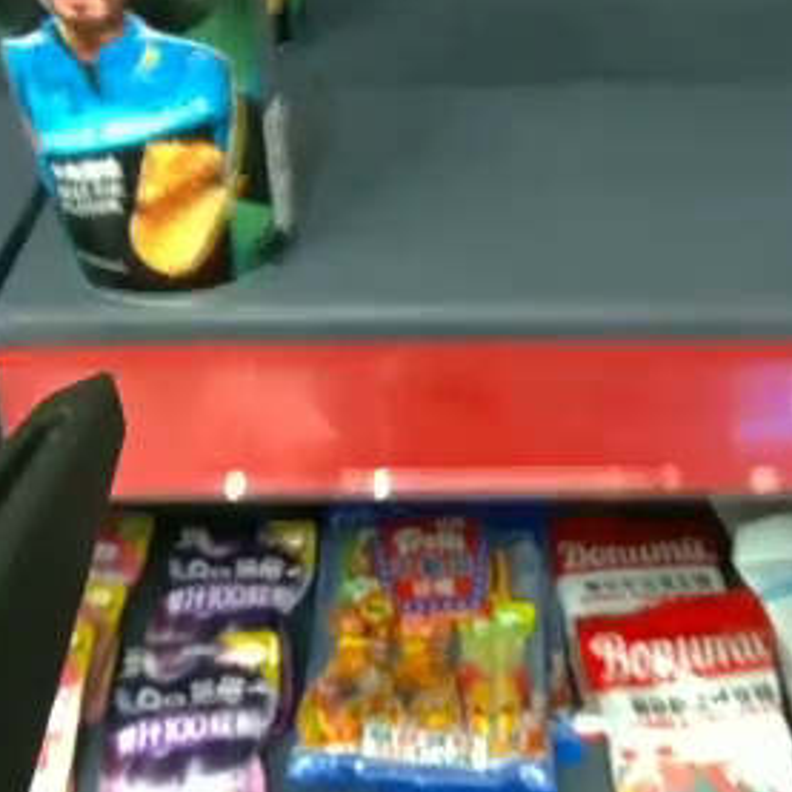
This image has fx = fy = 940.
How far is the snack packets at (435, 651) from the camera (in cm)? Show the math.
Physical size ≈ 15.1 cm
Opposite edges: (313, 648), (547, 655)
Size in the image = sqrt((547 - 313)^2 + (655 - 648)^2) = 234 px
Depth = focal length * physical size / size in the image = 940 * 15.1 / 234 = 60.7 cm
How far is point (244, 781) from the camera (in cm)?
56.2
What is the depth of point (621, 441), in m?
0.249
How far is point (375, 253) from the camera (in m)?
0.265
